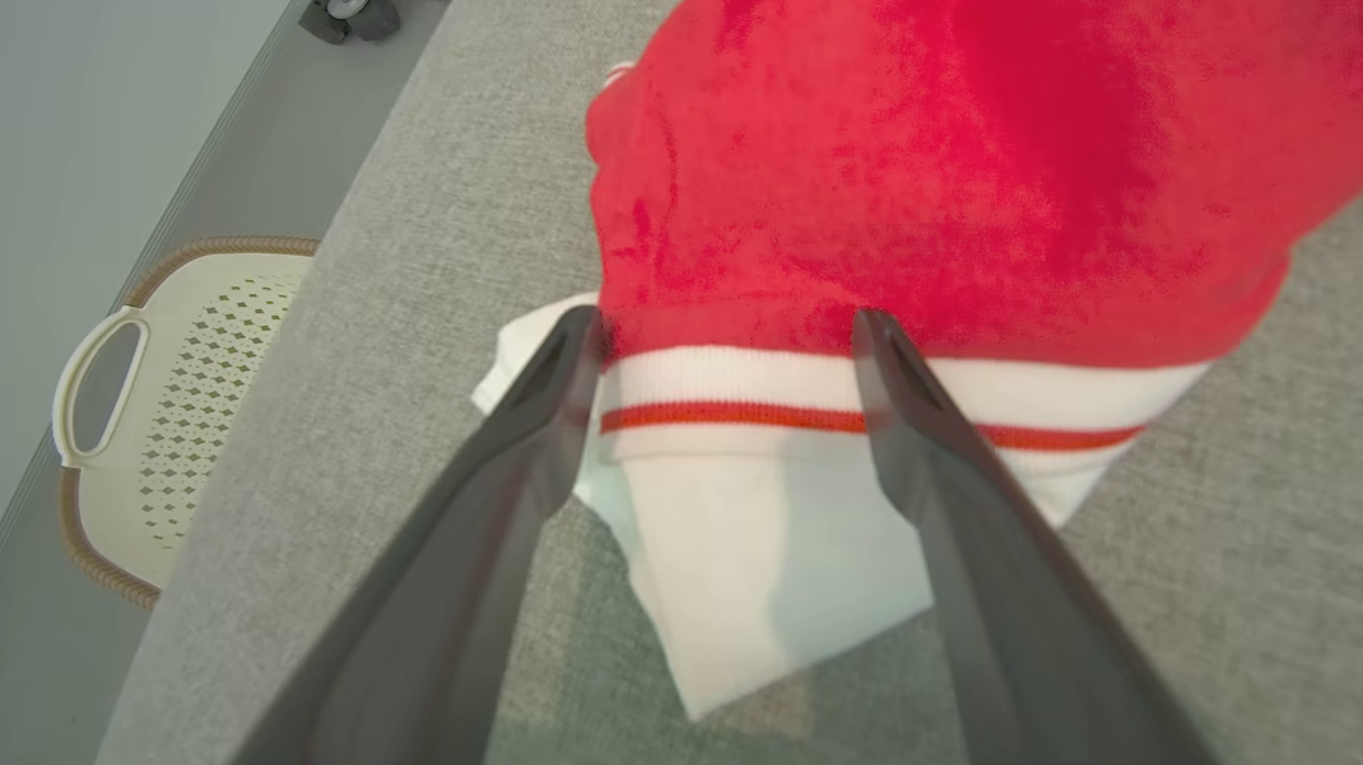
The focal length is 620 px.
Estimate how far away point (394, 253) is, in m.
0.158
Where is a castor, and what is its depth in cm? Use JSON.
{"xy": [352, 9], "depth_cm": 64.3}
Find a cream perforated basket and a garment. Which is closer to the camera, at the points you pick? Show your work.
Cream perforated basket: pixel (200, 365), depth ≈ 49.5 cm
Garment: pixel (977, 111), depth ≈ 10.0 cm
Depths: 10.0 < 49.5
Answer: garment
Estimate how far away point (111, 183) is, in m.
0.516
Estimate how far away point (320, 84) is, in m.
0.684
